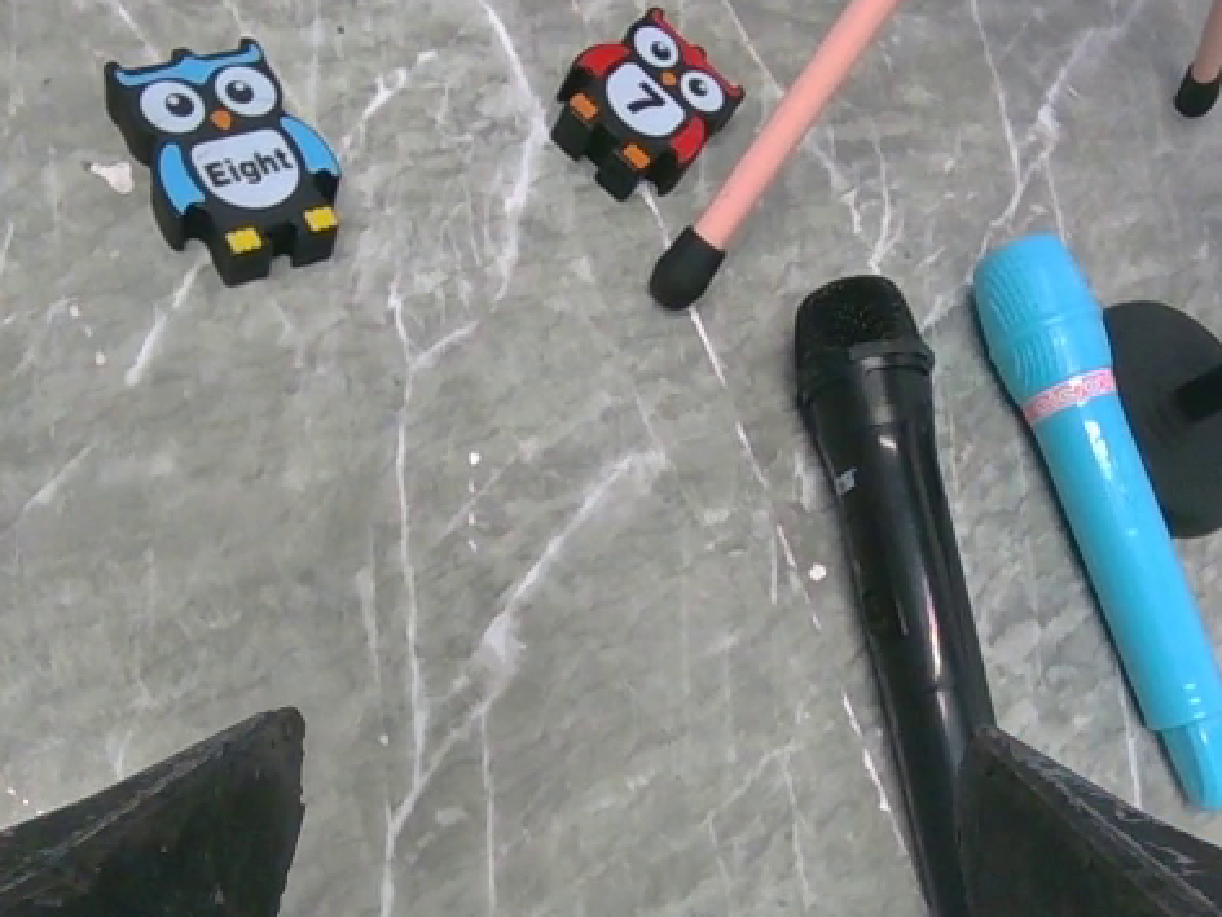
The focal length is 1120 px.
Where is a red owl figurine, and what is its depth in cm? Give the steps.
Pixel: (648, 99)
Endpoints: (583, 53), (696, 159)
Size in the image = sqrt((696 - 583)^2 + (159 - 53)^2) = 155 px
True size: about 5.5 cm
Distance = focal length * true size / size in the image = 1120 * 5.5 / 155 = 39.7 cm
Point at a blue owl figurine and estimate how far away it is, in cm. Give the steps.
Pixel: (244, 169)
Endpoints: (152, 188), (304, 122)
Size in the image = sqrt((304 - 152)^2 + (188 - 122)^2) = 166 px
True size: about 5.2 cm
Distance = focal length * true size / size in the image = 1120 * 5.2 / 166 = 35.1 cm
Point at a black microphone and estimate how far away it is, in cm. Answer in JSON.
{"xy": [863, 350], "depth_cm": 38.1}
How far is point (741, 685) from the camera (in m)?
0.378
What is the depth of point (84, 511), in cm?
30.8
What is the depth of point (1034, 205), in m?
0.510
